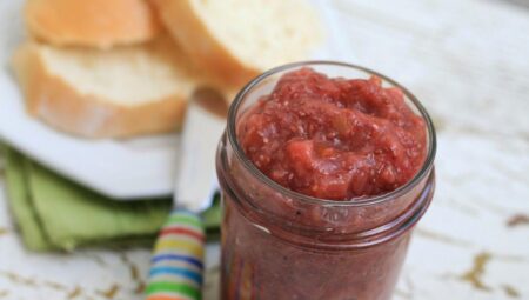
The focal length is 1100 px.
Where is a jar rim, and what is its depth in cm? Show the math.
Position in the image: (313, 199)
Endpoints: (228, 119), (433, 161)
Apparent span = √((433 - 228)² + (161 - 119)²) = 209 px
True span ≈ 6.9 cm
Distance = focal length · true span / apparent span = 1100 · 6.9 / 209 = 36.3 cm
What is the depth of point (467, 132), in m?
0.515
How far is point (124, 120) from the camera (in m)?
0.475
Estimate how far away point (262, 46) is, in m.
0.494
